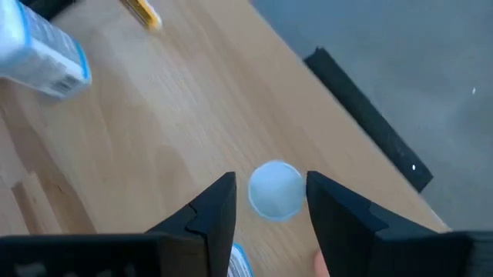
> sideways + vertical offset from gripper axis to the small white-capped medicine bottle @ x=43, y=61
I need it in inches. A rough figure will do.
6 in to the left / 2 in up
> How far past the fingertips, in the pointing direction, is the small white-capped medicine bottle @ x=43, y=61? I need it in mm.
84 mm
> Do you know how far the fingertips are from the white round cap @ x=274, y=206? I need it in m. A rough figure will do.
0.01 m
